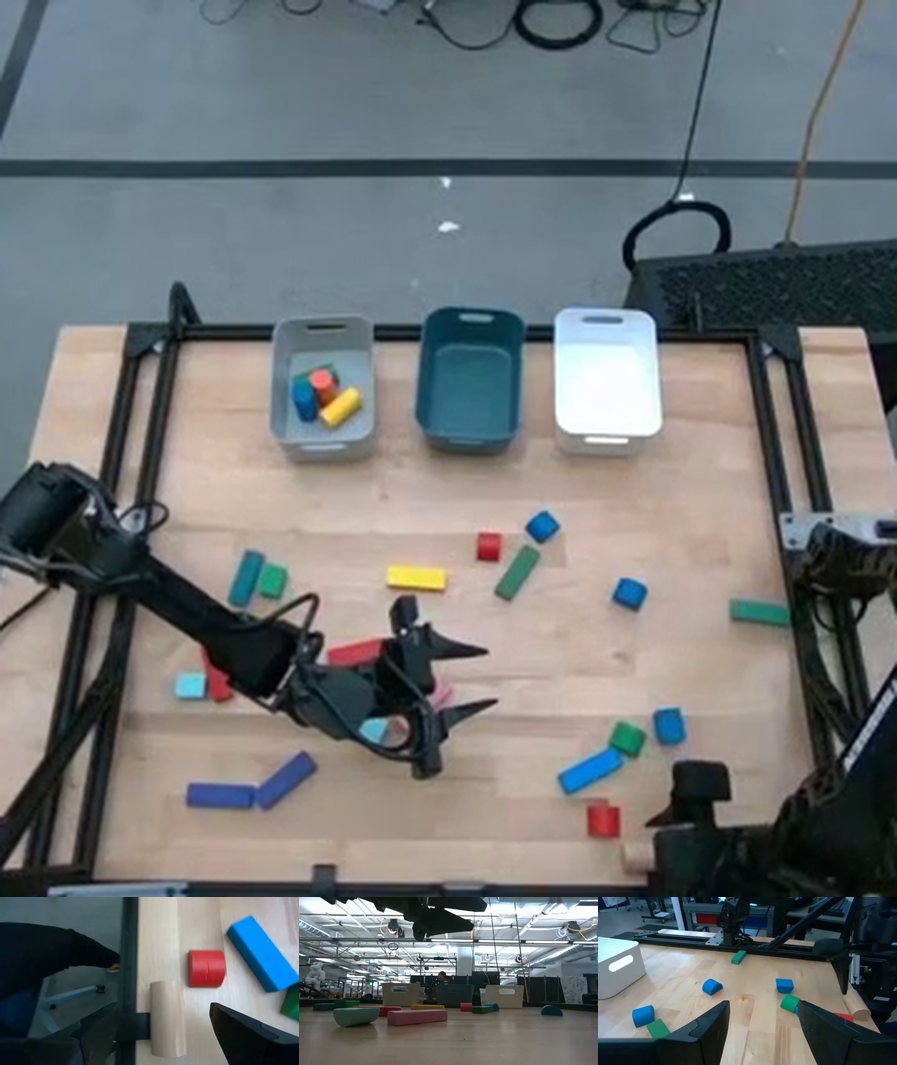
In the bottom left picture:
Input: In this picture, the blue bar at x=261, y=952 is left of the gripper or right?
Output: right
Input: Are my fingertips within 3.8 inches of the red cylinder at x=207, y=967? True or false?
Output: True
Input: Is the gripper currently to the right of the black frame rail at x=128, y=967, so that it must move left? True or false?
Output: True
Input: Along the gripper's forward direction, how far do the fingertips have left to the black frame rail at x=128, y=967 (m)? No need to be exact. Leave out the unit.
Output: 0.06
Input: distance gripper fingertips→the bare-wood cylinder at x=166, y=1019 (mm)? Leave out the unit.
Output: 21
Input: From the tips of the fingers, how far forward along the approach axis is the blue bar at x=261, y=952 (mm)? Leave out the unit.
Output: 42
